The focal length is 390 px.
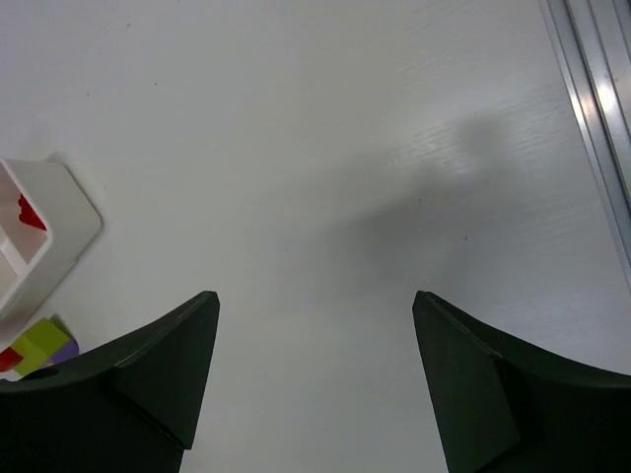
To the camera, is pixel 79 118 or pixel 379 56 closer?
pixel 379 56

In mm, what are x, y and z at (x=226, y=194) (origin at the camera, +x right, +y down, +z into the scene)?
(-82, -40, 328)

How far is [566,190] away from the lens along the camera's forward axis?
0.24 m

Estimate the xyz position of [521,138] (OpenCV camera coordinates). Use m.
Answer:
(0.124, -0.064, 0.240)

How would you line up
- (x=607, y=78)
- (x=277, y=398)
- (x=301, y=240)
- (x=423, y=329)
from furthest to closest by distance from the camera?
(x=277, y=398)
(x=301, y=240)
(x=607, y=78)
(x=423, y=329)

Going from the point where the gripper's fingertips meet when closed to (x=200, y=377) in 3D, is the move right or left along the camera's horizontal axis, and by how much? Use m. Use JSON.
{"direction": "left", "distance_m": 0.036}

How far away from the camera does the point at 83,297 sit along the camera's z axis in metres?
0.43

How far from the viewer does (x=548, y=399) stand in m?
0.06

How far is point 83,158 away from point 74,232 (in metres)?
0.08

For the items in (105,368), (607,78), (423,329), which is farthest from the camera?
(607,78)

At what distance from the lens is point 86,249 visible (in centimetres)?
40.8

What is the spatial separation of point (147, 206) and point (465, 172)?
0.28 metres

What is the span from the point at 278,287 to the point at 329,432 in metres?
0.14

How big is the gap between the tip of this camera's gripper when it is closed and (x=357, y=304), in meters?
0.16

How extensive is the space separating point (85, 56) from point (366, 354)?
366mm

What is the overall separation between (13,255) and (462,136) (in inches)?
19.90

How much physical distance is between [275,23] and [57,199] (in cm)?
25.5

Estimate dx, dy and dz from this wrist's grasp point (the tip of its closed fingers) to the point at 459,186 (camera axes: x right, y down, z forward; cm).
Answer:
(9.5, -5.8, 11.0)

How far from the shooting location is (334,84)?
0.28 meters

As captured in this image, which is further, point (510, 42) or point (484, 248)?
point (484, 248)

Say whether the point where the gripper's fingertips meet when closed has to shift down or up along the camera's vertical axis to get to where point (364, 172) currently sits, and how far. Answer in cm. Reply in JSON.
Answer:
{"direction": "up", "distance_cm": 7.1}

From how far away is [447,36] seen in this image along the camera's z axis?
243 mm

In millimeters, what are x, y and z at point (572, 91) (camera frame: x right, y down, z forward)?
(147, -89, 226)

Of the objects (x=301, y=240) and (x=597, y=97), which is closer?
(x=597, y=97)

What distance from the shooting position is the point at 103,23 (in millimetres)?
337

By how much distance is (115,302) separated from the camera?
0.41m

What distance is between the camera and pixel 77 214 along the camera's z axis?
0.37 m
